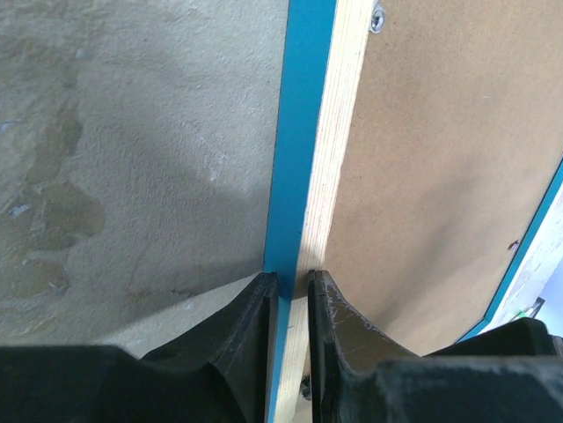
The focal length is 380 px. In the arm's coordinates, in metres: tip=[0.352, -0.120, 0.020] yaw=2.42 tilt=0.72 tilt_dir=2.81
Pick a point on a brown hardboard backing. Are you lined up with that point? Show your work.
Brown hardboard backing: at (482, 70)
Spot straight below the gripper: (291, 277)
Offset right in the picture: about 0.129 m
Offset up in the picture: about 0.060 m
Picture right, in the arm's axes = (cos(yaw), sin(yaw)) = (cos(2.42), sin(2.42)) = (-0.751, 0.661)
Picture up, in the arm's axes = (-sin(yaw), cos(yaw)) = (-0.661, -0.751)
Move = offset right * picture right + offset up * picture up = 0.129 * (-0.751, 0.661) + 0.060 * (-0.661, -0.751) = (-0.137, 0.040) m
New position = tip + move = (0.352, -0.120) + (-0.137, 0.040) = (0.215, -0.080) m
Length of the move = sqrt((-0.137)^2 + 0.040^2) = 0.143 m
Lined up (within 0.02 m)? 0.143 >= 0.02, so no
